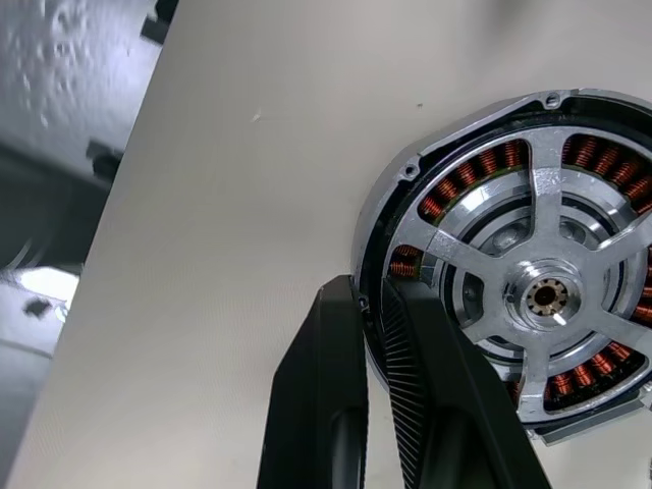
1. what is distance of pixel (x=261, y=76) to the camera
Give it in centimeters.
about 12.0 centimeters
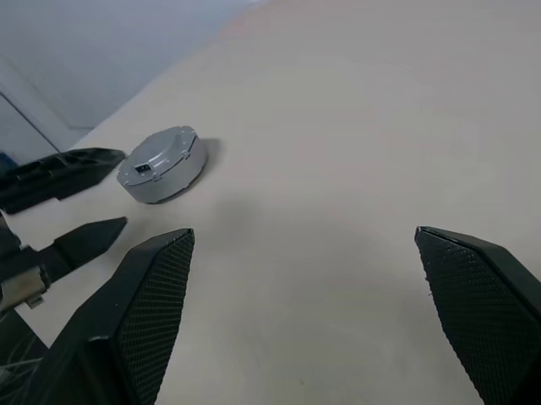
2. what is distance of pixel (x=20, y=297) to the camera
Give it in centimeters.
about 19.6 centimeters
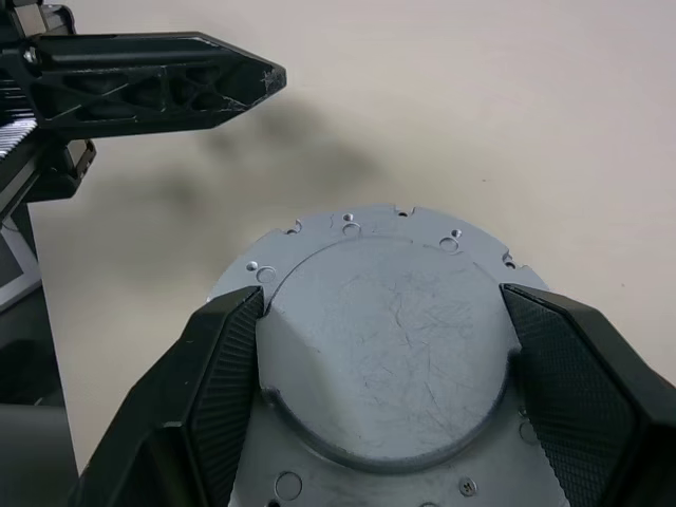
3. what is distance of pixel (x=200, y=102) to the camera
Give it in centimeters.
about 12.8 centimeters
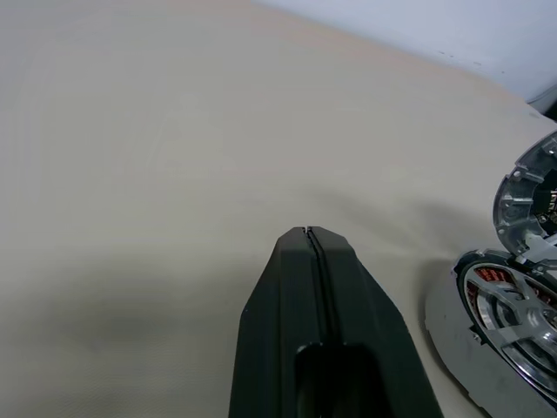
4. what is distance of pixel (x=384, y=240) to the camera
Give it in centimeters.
about 20.7 centimeters
